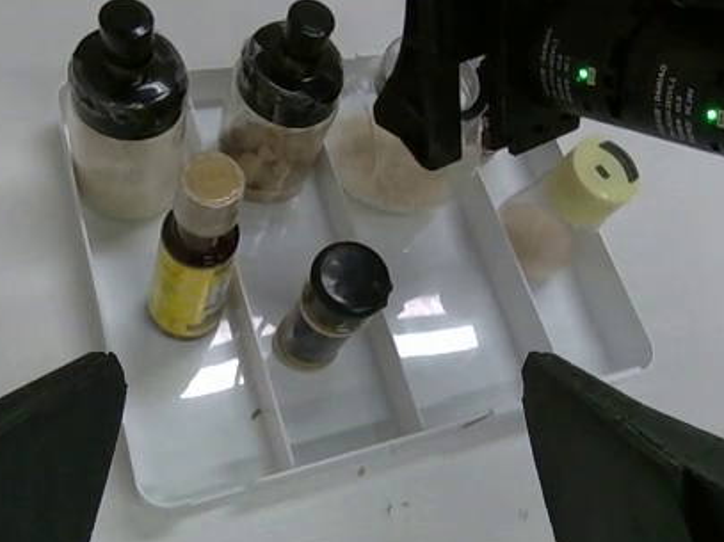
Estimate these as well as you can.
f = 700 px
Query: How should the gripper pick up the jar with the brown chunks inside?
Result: Grip the clear body firmly but gently and keep it upright.
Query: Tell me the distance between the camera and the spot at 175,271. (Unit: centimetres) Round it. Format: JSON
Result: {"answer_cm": 33}
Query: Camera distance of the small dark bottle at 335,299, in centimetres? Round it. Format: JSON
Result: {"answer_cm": 33}
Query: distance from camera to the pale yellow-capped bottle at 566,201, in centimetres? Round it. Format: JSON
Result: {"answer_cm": 43}
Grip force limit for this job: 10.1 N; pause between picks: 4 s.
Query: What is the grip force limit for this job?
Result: 10.1 N
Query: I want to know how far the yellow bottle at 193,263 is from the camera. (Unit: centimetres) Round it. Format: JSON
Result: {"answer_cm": 32}
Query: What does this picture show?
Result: It shows a robot working over a white compartment tray that holds assorted seasoning-style jars and bottles.
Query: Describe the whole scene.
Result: Several jars and bottles, some with powdery or chunky contents, stand in a white tray split into long compartments on a pale surface. A black robot arm part with small green lights reaches in from the upper right. Two dark gripper fingers show at the lower corners.
